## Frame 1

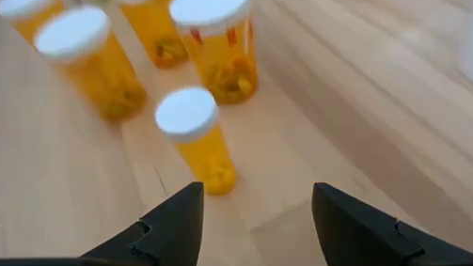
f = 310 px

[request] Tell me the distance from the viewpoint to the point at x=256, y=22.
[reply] 25.9 centimetres
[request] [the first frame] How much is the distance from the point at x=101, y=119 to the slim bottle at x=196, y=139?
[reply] 12.5 centimetres
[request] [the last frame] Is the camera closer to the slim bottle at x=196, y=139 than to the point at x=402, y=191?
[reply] yes
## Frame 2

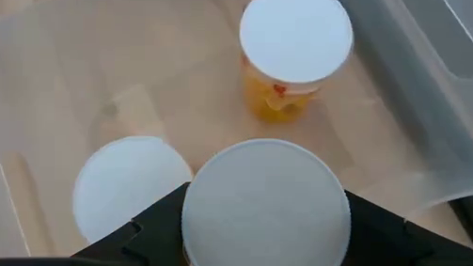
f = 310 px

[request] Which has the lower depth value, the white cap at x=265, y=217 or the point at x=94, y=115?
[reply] the white cap at x=265, y=217
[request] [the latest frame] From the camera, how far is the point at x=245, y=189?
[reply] 8.5 centimetres
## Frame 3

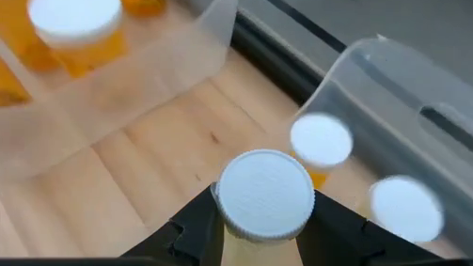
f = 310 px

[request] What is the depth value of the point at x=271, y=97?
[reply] 22.3 centimetres
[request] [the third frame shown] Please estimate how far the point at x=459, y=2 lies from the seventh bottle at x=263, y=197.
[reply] 222.6 centimetres
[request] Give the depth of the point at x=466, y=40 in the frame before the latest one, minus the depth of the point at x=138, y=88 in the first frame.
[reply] -9.8 centimetres
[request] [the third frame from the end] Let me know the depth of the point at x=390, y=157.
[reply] 16.4 centimetres
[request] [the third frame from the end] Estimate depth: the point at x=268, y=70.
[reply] 22.2 centimetres
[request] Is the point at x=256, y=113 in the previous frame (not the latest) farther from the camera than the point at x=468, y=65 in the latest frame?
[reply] no
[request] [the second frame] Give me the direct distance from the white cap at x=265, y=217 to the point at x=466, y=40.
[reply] 11.0 centimetres
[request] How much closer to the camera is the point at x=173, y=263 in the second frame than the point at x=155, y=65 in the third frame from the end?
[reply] 17.3 centimetres
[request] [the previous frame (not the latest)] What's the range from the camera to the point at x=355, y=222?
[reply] 7.9 centimetres
